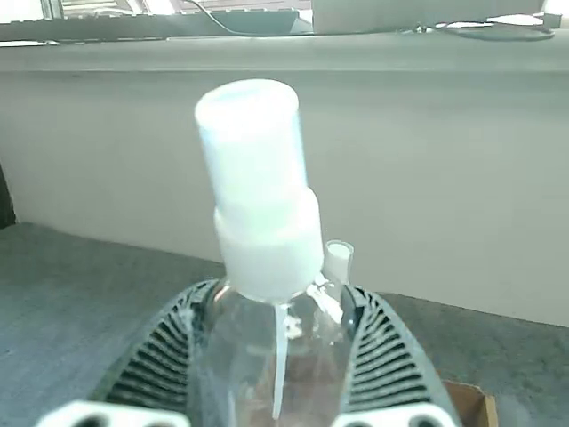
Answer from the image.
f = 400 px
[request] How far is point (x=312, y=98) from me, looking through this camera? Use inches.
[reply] 15.8
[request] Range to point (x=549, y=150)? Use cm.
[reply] 34.4
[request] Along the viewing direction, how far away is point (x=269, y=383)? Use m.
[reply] 0.104
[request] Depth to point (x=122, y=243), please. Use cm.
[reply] 57.6
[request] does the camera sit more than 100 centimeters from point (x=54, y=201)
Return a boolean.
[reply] False
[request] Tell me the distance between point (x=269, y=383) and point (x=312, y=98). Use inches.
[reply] 13.3
